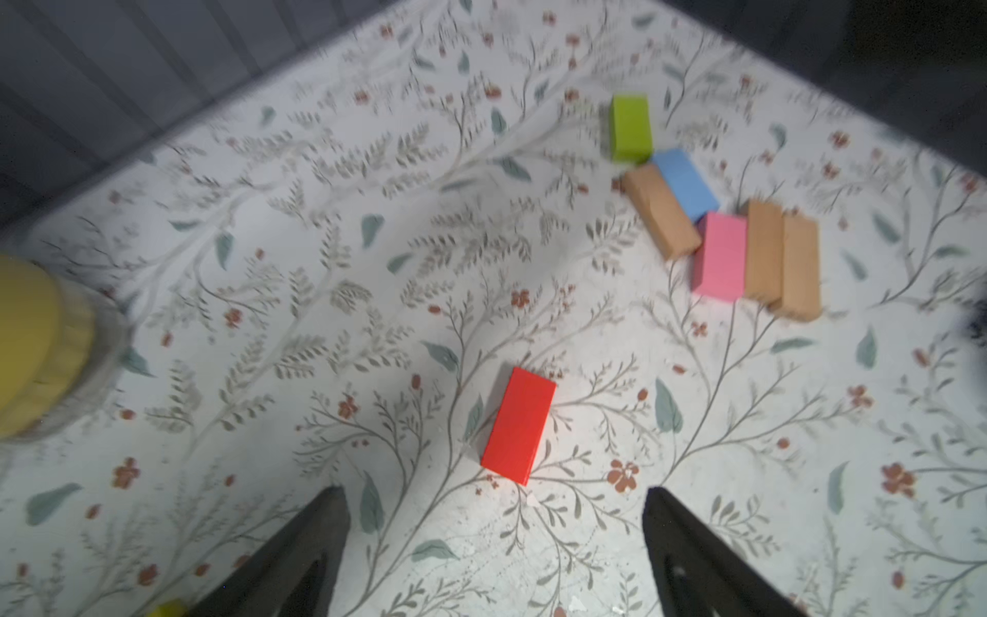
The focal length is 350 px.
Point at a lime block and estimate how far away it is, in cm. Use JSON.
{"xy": [631, 128], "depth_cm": 29.2}
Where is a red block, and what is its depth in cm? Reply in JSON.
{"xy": [517, 424], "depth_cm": 21.3}
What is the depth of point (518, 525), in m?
0.206
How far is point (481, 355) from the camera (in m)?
0.243
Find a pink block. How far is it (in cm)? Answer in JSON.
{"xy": [720, 256], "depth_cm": 24.7}
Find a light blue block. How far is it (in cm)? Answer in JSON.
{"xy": [684, 184], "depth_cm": 27.0}
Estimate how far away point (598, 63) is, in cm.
34.2
